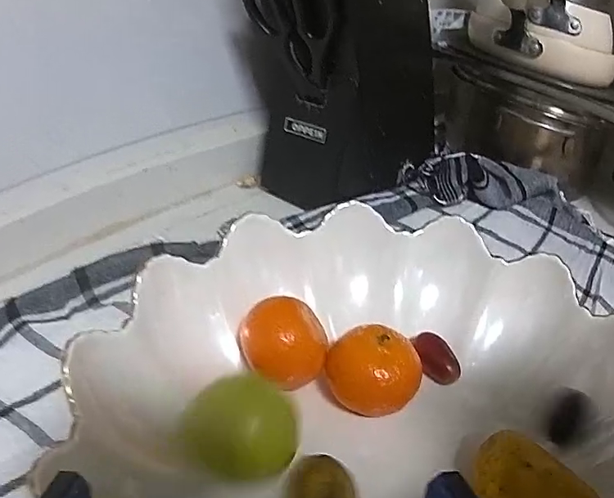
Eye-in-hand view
1. As seen in the photo, which lies farther from the camera: the spot at [114, 289] or the spot at [436, 404]?
the spot at [114, 289]
2. Is the spot at [539, 179] in excess of 90 centimetres from the lens? Answer yes or no.
no
3. Give the depth of the spot at [288, 373] relative to the camera.
23.8 centimetres
4. At what distance from the camera does the spot at [471, 230] appear?
28.8 centimetres
5. Tell me the distance between the camera and the spot at [607, 393].
22.5 centimetres
6. Camera-to-spot at [537, 283] range?
26.9 centimetres
